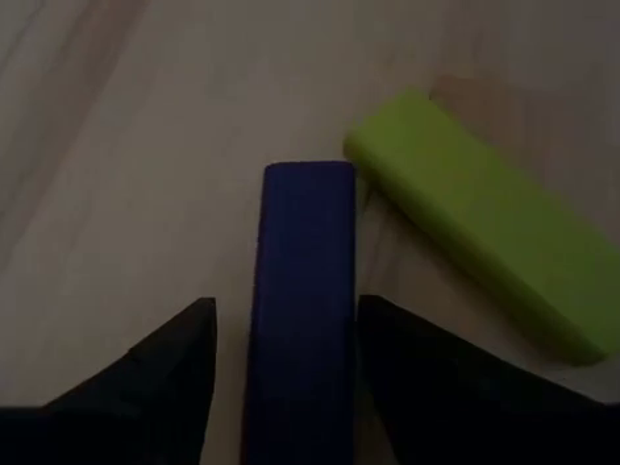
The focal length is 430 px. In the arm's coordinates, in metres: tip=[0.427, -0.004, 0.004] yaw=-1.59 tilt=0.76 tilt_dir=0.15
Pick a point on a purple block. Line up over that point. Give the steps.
Purple block: at (306, 283)
Where the gripper would land: (289, 315)
Error right in the picture ~ 0.005 m
Error up in the picture ~ 0.004 m
Picture right, in the arm's axes = (cos(yaw), sin(yaw)) = (cos(-1.59), sin(-1.59)) = (-0.019, -1.000)
Picture up, in the arm's axes = (-sin(yaw), cos(yaw)) = (1.000, -0.019)
Move = error right * picture right + error up * picture up = 0.005 * (-0.019, -1.000) + 0.004 * (1.000, -0.019) = (0.004, -0.005) m
Goal = tip + move = (0.427, -0.004) + (0.004, -0.005) = (0.431, -0.009) m
Length of the move = sqrt(0.004**2 + (-0.005)**2) = 0.006 m
Lined up already (within 0.02 m)? 0.006 < 0.02, so yes
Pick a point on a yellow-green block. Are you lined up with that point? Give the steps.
Yellow-green block: at (491, 250)
Where the gripper would land: (289, 315)
Error right in the picture ~ 0.046 m
Error up in the picture ~ 0.010 m
Picture right, in the arm's axes = (cos(yaw), sin(yaw)) = (cos(-1.59), sin(-1.59)) = (-0.019, -1.000)
Picture up, in the arm's axes = (-sin(yaw), cos(yaw)) = (1.000, -0.019)
Move = error right * picture right + error up * picture up = 0.046 * (-0.019, -1.000) + 0.010 * (1.000, -0.019) = (0.009, -0.046) m
Goal = tip + move = (0.427, -0.004) + (0.009, -0.046) = (0.436, -0.050) m
Length of the move = sqrt(0.009**2 + (-0.046)**2) = 0.047 m
Lined up (within 0.02 m)? 0.047 >= 0.02, so no
